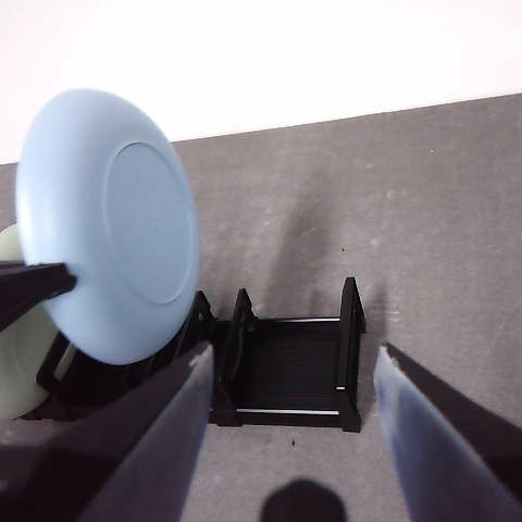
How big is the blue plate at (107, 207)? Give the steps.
True span ~ 17.0 cm
Edges: (81, 90), (135, 360)
Span in the image = sqrt((135 - 81)**2 + (360 - 90)**2) = 275 px
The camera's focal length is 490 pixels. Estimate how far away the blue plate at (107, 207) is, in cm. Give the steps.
Distance from the camera = focal length * true span / span in the image = 490 * 17.0 / 275 = 30.3 cm
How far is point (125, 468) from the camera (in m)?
0.076
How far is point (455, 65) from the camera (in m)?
0.716
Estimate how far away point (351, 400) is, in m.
0.418
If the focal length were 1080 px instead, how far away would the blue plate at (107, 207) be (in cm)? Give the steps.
Distance from the camera = focal length * true span / span in the image = 1080 * 17.0 / 275 = 66.8 cm
